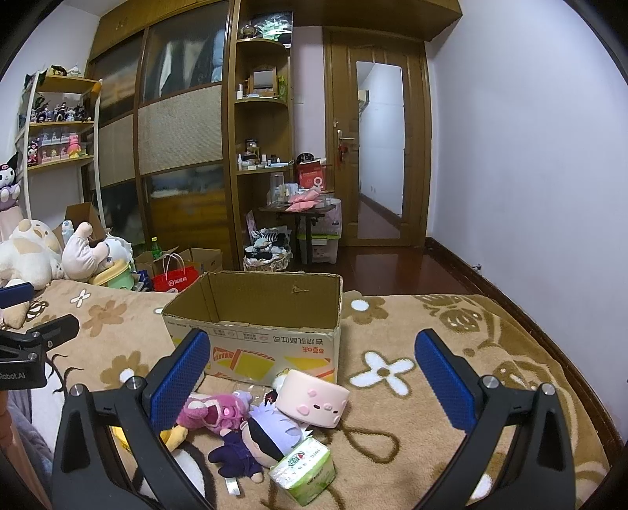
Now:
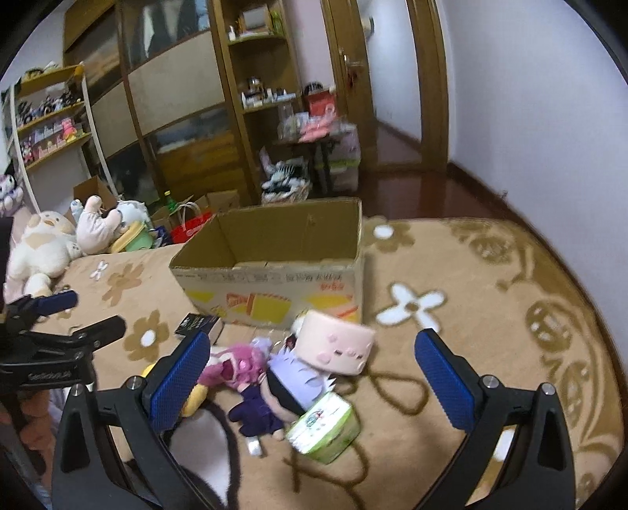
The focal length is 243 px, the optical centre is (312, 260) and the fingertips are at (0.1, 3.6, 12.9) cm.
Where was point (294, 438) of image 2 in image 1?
[277, 476]
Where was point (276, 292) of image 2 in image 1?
[261, 350]
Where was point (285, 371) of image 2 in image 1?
[266, 420]
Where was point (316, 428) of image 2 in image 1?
[298, 467]
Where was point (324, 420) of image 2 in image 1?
[305, 460]
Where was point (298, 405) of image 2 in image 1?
[277, 450]
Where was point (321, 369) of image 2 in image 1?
[300, 420]
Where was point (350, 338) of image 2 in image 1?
[328, 394]
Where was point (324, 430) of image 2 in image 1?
[305, 469]
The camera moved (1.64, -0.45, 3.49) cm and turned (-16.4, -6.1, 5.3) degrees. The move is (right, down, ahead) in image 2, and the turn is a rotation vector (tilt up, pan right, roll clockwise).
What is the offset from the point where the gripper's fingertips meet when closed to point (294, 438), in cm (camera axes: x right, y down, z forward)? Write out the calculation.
Same point in image 1: (277, 476)
Lens distortion: too large to triangulate
Depth ≈ 14.3 cm
Right of the camera ≈ -1.4 cm
Down from the camera ≈ 13.1 cm
From the fingertips = (right, down, depth) - fingertips = (-1.4, 13.1, 14.3) - (0.1, 3.6, 12.9) = (-1.5, 9.5, 1.4) cm
Between the fingers? no
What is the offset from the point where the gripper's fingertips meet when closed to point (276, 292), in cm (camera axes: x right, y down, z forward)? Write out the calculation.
Same point in image 1: (261, 350)
Lens distortion: too large to triangulate
Depth ≈ 26.2 cm
Right of the camera = (x - centre x) * depth / focal length = (276 - 312) * 26.2 / 243 = -3.9 cm
Down from the camera = (y - centre y) * depth / focal length = (292 - 260) * 26.2 / 243 = 3.5 cm
From the fingertips = (right, down, depth) - fingertips = (-3.9, 3.5, 26.2) - (0.1, 3.6, 12.9) = (-4.0, -0.1, 13.3) cm
Between the fingers? no
